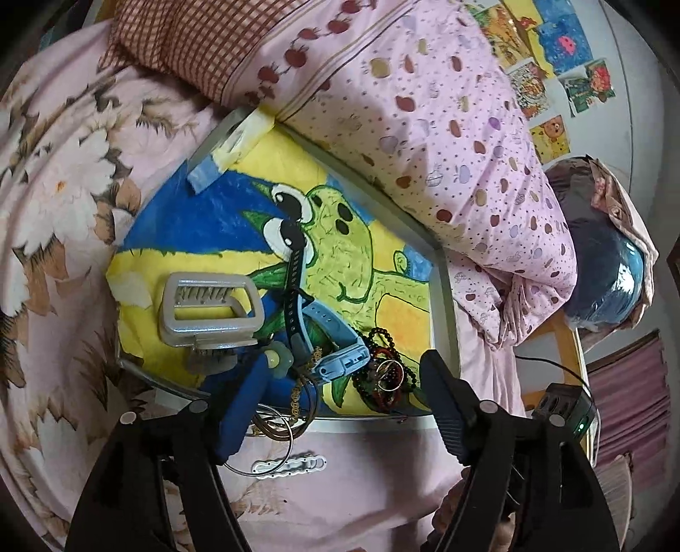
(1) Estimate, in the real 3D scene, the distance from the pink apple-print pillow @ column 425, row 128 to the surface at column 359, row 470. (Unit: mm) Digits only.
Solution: 307
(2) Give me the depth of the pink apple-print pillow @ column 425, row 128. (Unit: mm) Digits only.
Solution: 195
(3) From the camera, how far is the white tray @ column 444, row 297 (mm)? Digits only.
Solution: 355
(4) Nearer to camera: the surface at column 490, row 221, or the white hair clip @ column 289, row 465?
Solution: white hair clip @ column 289, row 465
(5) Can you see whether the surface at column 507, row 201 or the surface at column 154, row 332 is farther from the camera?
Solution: surface at column 507, row 201
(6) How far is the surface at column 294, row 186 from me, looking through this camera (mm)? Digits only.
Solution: 249
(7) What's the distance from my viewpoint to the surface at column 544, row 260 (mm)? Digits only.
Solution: 311
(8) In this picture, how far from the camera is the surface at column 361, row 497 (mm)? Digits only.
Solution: 172
